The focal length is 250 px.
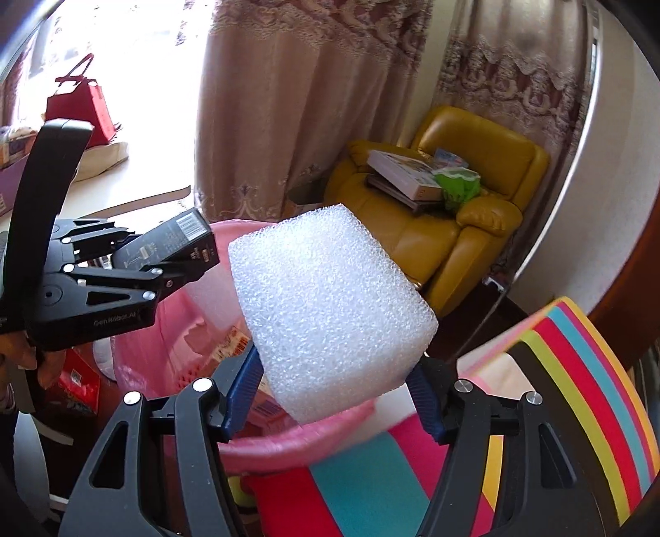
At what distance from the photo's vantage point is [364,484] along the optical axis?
12.7 cm

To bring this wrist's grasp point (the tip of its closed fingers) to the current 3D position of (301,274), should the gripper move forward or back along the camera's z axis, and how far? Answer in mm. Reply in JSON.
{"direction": "back", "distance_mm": 34}

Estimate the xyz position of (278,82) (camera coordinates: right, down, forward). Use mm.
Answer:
(-220, -772, 802)

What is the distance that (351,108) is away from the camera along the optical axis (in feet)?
3.850

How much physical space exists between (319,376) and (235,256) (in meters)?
0.063

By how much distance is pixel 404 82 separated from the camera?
1.136 m

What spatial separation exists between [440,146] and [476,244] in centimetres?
85.3

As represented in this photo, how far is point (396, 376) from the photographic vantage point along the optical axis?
0.091 m

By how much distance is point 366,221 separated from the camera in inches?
42.81

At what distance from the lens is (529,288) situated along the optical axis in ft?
4.239

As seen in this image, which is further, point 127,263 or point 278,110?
point 278,110

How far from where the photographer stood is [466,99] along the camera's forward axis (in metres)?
1.312

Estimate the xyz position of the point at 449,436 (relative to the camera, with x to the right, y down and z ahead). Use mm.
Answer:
(35, 49, 60)

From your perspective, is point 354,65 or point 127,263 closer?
point 127,263

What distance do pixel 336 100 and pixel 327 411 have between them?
1357 millimetres

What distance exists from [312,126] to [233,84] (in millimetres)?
502

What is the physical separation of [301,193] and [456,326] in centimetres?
114.9

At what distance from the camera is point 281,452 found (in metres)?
0.112

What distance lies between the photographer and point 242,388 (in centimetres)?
8.0

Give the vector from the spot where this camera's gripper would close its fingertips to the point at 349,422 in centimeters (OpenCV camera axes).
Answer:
(0.9, 5.3, 0.6)

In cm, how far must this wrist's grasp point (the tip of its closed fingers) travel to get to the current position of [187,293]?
15.3

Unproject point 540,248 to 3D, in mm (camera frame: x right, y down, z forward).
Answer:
(1269, -156, 1171)

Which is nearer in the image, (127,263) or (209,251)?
(127,263)

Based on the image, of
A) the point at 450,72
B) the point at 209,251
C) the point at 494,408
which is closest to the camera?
the point at 494,408

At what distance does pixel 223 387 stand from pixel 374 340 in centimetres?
5.4

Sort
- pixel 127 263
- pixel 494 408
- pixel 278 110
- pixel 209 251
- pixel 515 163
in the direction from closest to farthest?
pixel 494 408, pixel 127 263, pixel 209 251, pixel 278 110, pixel 515 163

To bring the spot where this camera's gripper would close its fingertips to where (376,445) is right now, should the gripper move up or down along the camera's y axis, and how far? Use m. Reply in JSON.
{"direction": "down", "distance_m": 0.087}
